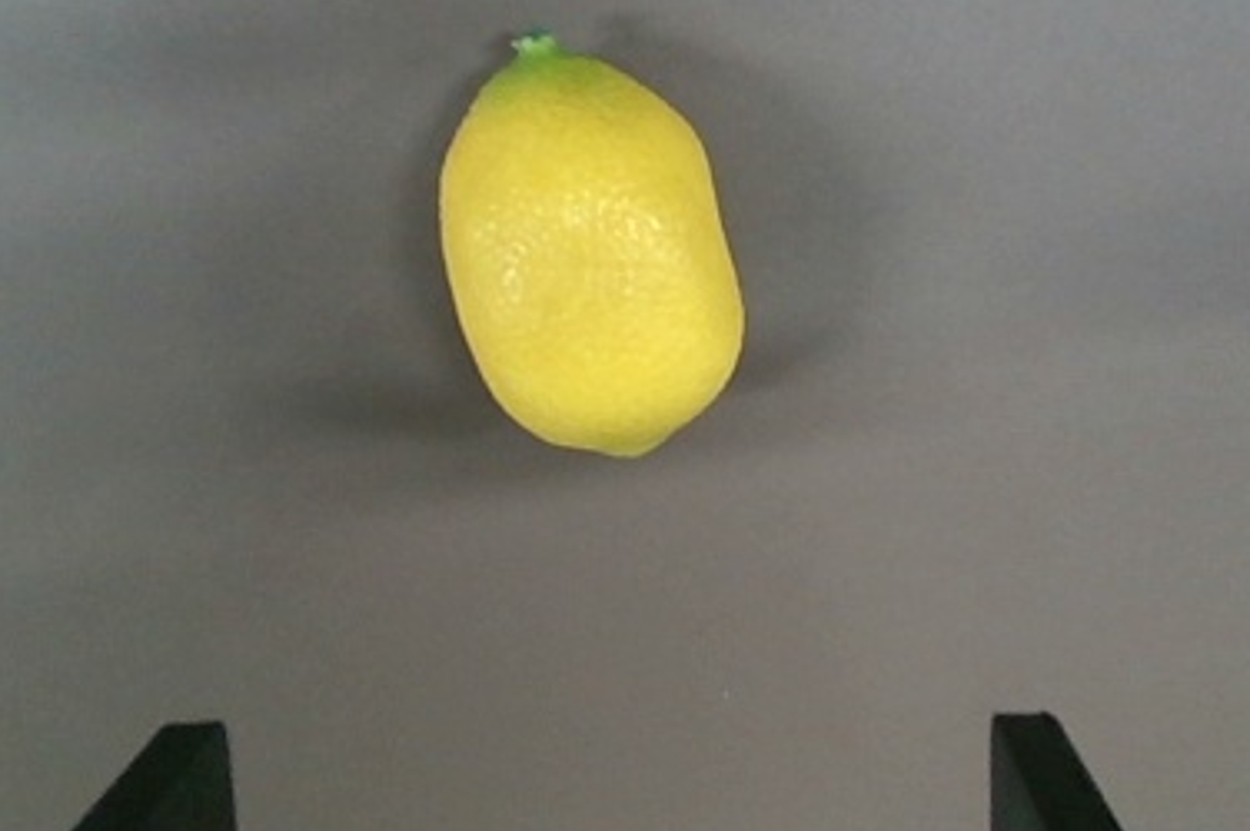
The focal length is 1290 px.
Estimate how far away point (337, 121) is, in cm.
29.5
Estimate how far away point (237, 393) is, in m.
0.317
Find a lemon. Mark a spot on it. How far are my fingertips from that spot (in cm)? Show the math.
Where the fingertips would meet: pixel (614, 733), depth: about 16.4 cm
Lemon: pixel (583, 244), depth: about 24.9 cm
Forward = object depth - fingertip depth = 24.9 - 16.4 = 8.5 cm
Right of the fingertips: about -1.2 cm
Down from the fingertips: about -6.4 cm
Distance = sqrt(forward^2 + right^2 + down^2) = sqrt(8.5^2 + (-1.2)^2 + (-6.4)^2) = 10.7 cm
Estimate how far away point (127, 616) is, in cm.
33.7
